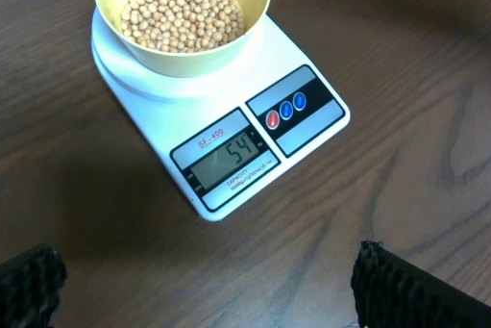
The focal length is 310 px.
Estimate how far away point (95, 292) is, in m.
0.217
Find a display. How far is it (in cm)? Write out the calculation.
Location: (234, 153)
Edges: (198, 179), (252, 141)
Span in the image = √((252 − 198)² + (179 − 141)²) = 66 px
True span ≈ 5.1 cm
Depth = focal length × true span ÷ span in the image = 310 × 5.1 ÷ 66 = 24.0 cm
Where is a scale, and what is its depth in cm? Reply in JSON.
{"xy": [233, 122], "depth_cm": 24.5}
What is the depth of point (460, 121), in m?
0.277
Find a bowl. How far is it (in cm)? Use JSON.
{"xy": [182, 64], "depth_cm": 21.3}
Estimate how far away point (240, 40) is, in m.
0.203
